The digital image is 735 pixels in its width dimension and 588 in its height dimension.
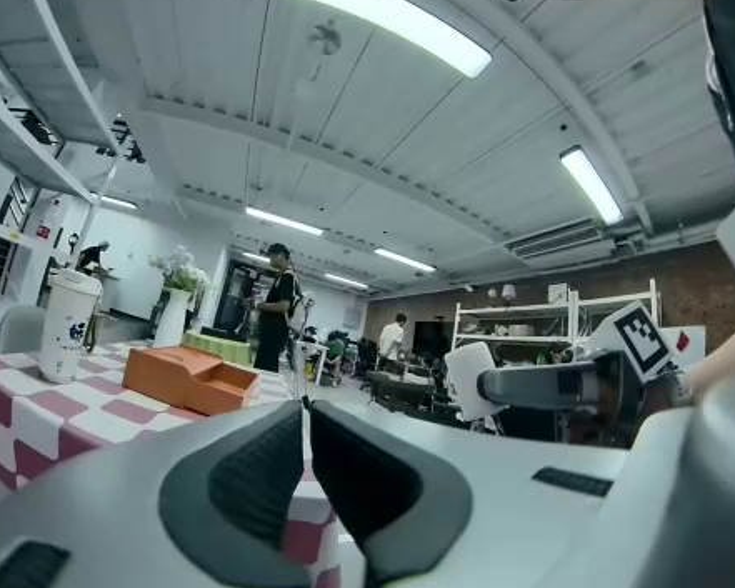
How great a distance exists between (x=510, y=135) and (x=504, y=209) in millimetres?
1277

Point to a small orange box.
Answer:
(195,377)

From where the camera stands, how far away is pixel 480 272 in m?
4.883

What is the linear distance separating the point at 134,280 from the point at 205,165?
2.753m

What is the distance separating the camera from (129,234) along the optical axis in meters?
3.380

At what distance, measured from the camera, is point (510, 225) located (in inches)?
137.54

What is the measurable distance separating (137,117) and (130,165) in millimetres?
2077

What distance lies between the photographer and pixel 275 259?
230.9 cm

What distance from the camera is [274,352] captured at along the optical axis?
7.292ft

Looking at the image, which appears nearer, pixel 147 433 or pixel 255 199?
pixel 147 433

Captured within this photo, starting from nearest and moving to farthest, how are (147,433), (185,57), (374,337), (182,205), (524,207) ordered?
(147,433)
(185,57)
(524,207)
(182,205)
(374,337)

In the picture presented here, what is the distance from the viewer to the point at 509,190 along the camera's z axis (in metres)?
2.778

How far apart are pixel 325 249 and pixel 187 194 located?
9.056 feet

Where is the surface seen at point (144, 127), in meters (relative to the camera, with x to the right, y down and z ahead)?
(-2.377, -1.895, 1.744)

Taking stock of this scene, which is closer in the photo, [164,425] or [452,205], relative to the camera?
[164,425]

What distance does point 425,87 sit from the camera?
167.2 centimetres

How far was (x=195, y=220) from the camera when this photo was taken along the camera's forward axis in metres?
4.060

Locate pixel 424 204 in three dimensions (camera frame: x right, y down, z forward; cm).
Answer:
(71.0, -107.2, 299.7)
